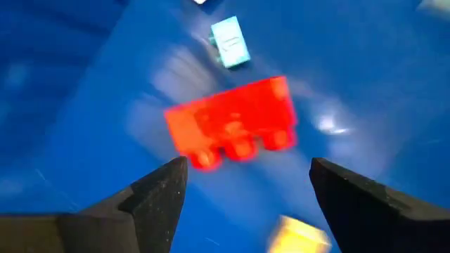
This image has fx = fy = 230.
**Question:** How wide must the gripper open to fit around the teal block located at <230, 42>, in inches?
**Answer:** The teal block located at <230, 42>: about 0.9 in.

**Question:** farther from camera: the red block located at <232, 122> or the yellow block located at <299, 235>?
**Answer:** That's the yellow block.

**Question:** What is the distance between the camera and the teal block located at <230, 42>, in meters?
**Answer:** Somewhere near 0.188 m.

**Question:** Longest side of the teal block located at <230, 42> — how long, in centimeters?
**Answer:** 3.8 cm.

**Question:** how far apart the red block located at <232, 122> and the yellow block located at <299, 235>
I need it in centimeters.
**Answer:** Estimated: 12.5 cm.

